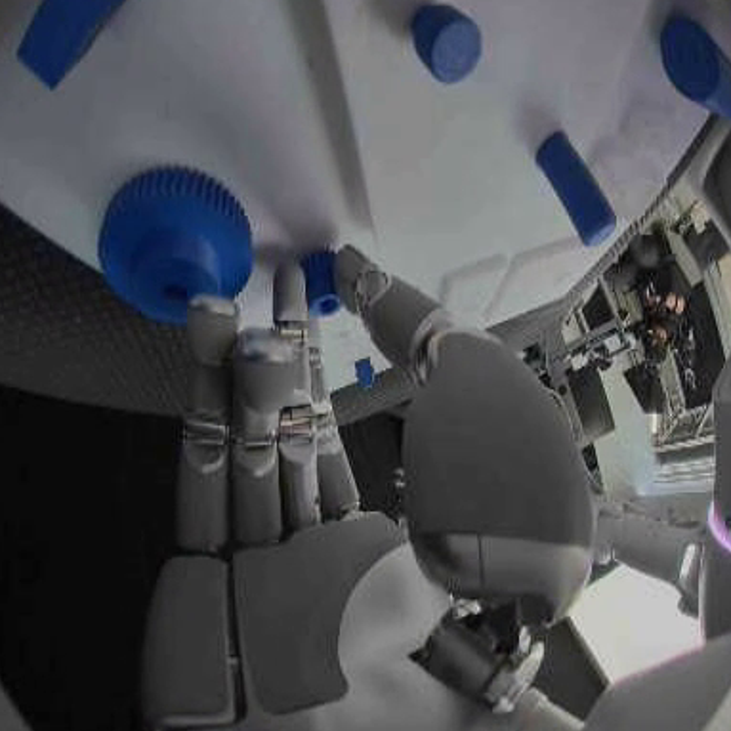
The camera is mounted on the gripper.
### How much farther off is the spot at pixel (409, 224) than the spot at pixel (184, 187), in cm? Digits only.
4.6

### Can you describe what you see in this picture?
My grey robotic hand is reaching toward blue parts, including a gear and several cylinders, on a pale surface, with a cluttered room in the background.

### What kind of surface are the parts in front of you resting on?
A smooth, pale grey or white surface

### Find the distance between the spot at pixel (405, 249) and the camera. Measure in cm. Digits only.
13.9

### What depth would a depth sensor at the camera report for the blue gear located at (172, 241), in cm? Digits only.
6.6

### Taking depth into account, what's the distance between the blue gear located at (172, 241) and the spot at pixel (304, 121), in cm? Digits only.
5.2

